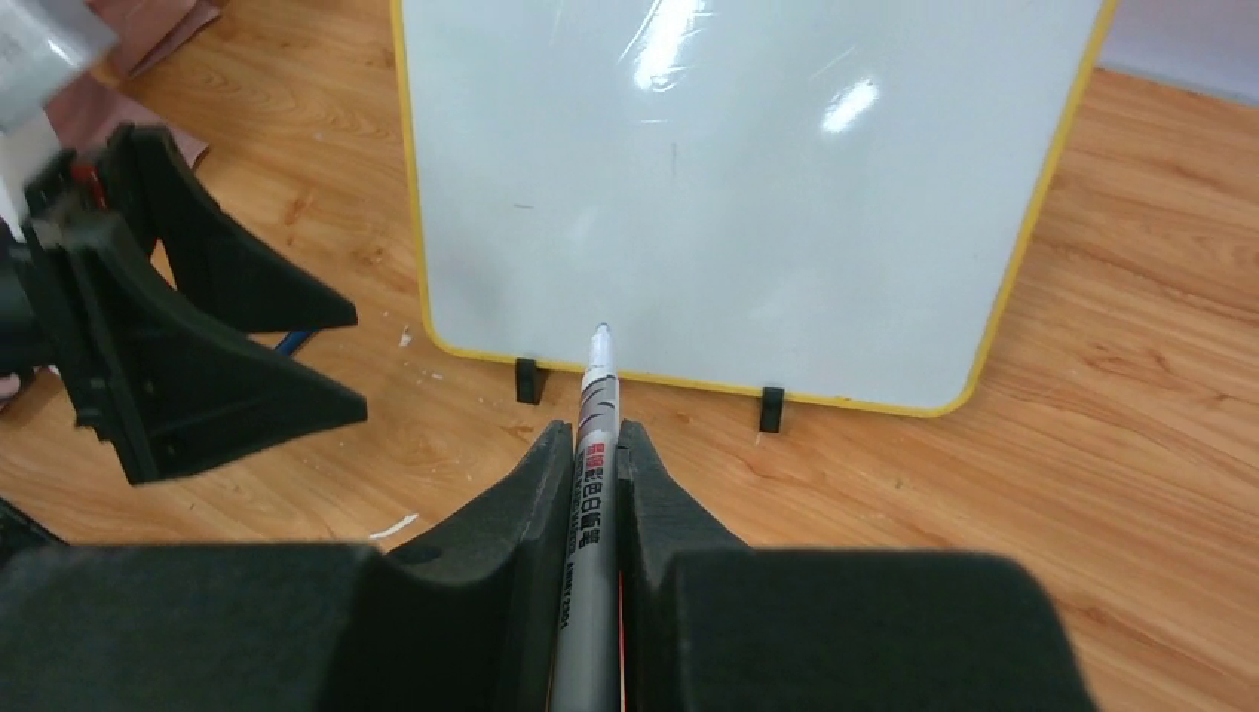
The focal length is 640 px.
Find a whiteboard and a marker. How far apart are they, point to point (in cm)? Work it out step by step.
Whiteboard: at (737, 177), depth: about 34.1 cm
Marker: at (584, 675), depth: about 8.4 cm
Gap in the image plane: about 15.2 cm
Depth gap = 34.1 - 8.4 = 25.7 cm
Distance = sqrt(gap in the image plane^2 + depth gap^2) = sqrt(15.2^2 + 25.7^2) = 29.9 cm
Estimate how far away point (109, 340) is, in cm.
20.7
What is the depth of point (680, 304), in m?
0.383
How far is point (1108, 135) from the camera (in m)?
0.505
